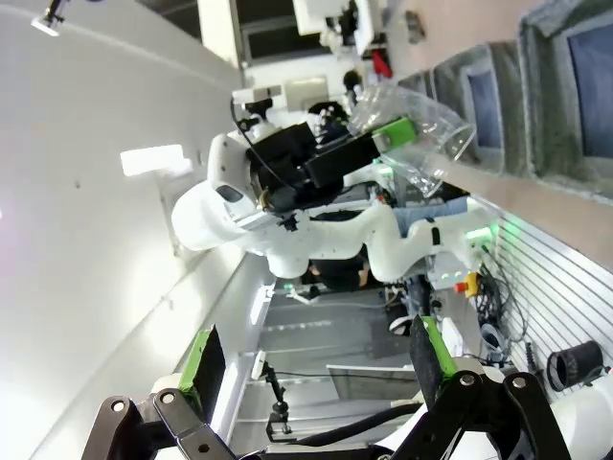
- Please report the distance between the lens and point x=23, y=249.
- about 1421 mm
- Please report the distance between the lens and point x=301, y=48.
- about 4676 mm
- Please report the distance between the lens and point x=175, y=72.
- about 3480 mm
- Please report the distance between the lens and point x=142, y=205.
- about 2703 mm
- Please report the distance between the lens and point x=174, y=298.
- about 2941 mm
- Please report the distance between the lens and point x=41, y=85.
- about 1556 mm
